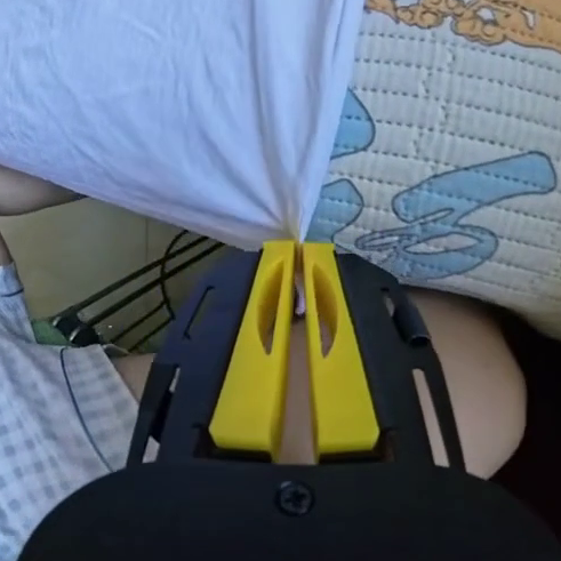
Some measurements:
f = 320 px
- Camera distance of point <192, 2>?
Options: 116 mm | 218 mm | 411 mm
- 116 mm
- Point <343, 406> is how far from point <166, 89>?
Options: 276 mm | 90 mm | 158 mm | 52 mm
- 158 mm
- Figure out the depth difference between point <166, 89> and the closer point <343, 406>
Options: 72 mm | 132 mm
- 72 mm
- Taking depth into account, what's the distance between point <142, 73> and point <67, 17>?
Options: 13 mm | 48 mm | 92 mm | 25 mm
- 92 mm
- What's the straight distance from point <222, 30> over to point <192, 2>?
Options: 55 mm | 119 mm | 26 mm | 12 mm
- 26 mm
